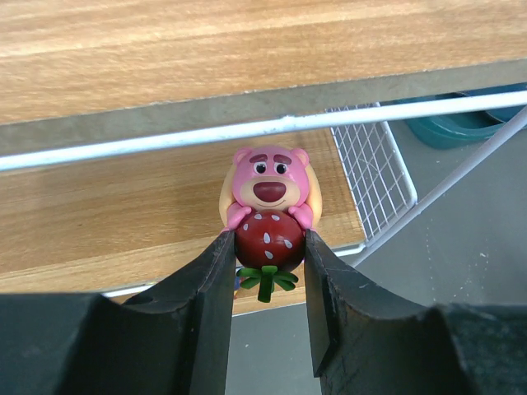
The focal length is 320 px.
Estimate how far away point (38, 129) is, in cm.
6.5
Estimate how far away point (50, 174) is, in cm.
24.2
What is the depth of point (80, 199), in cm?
23.3
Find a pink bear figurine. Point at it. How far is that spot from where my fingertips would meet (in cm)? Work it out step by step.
Where the fingertips would meet: pixel (269, 239), depth ≈ 14.9 cm
Pink bear figurine: pixel (268, 185), depth ≈ 14.7 cm
Ahead = object depth - fingertip depth = 14.7 - 14.9 = -0.2 cm
Right of the fingertips ≈ -0.1 cm
Down from the fingertips ≈ -2.5 cm
Distance = √(ahead² + right² + down²) = √((-0.2)² + (-0.1)² + (-2.5)²) = 2.5 cm
